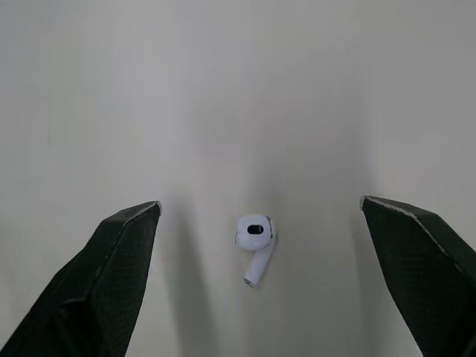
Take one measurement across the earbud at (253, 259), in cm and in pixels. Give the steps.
Physical size ≈ 3.1 cm
Endpoints: (251, 285), (258, 215)
Size in pixels = √((258 - 251)² + (285 - 215)²) = 70 px
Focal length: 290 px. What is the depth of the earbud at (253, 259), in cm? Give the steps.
Distance = focal length · physical size / size in pixels = 290 · 3.1 / 70 = 12.8 cm
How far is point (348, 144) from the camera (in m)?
0.124
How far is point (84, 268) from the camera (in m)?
0.061
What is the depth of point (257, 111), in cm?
12.6
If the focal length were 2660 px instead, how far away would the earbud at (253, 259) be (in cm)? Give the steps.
Distance = focal length · physical size / size in pixels = 2660 · 3.1 / 70 = 117.8 cm
